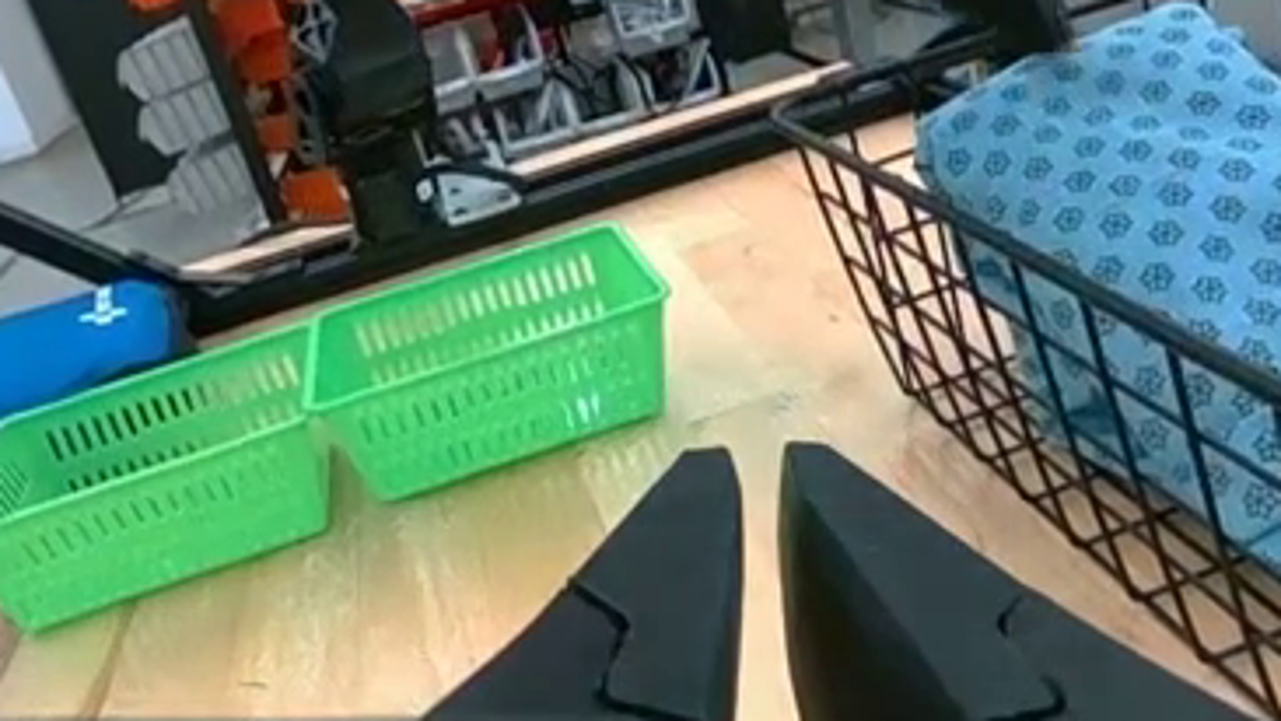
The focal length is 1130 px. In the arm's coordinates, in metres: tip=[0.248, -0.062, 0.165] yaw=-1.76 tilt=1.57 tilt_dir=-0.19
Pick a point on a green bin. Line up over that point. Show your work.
Green bin: pixel (488, 362)
Spot straight below the gripper: below the picture
Offset right in the picture ≈ -0.099 m
Offset up in the picture ≈ 0.309 m
Picture right, in the arm's axes = (cos(yaw), sin(yaw)) = (cos(-1.76), sin(-1.76)) = (-0.188, -0.982)
Picture up, in the arm's axes = (-sin(yaw), cos(yaw)) = (0.982, -0.188)
Move = offset right · picture right + offset up · picture up = -0.099 · (-0.188, -0.982) + 0.309 · (0.982, -0.188) = (0.322, 0.039) m
Target = tip + move = (0.248, -0.062) + (0.322, 0.039) = (0.570, -0.023) m
Length of the move = √(0.322² + 0.039²) = 0.324 m
Lined up before the move (within 0.02 m)? 0.324 ≥ 0.02, so no
